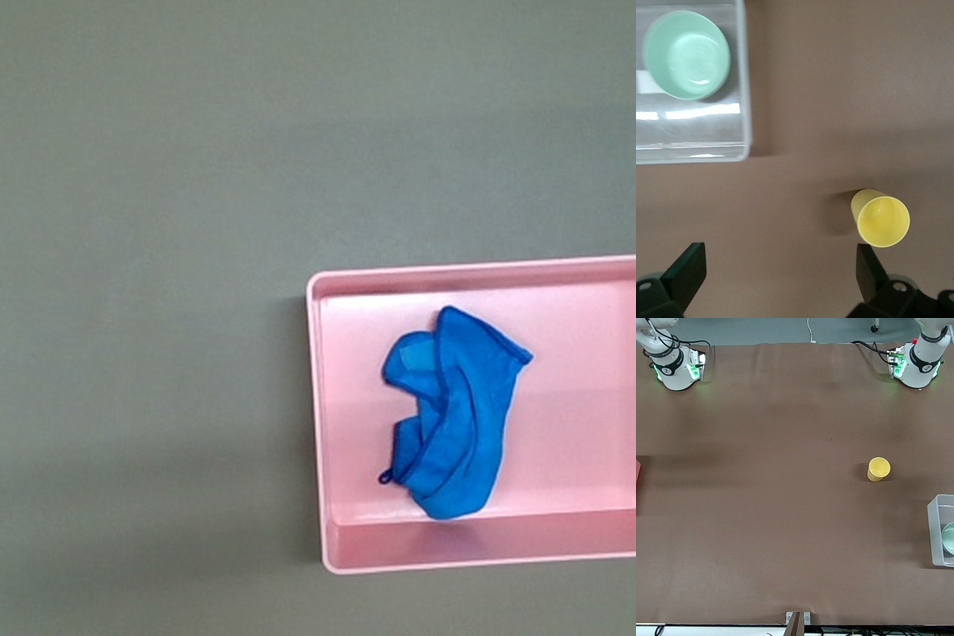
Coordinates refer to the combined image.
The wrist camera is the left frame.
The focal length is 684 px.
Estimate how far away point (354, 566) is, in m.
0.559
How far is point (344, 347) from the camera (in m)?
0.629
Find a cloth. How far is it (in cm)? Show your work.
Position in the image: (451, 425)
Opposite edges: (416, 502), (470, 316)
Apparent size = √((470 − 416)² + (502 − 316)²) = 194 px
Actual size ≈ 17.5 cm
Depth = focal length × actual size ÷ apparent size = 684 × 17.5 ÷ 194 = 61.7 cm
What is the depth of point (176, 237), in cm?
61.8
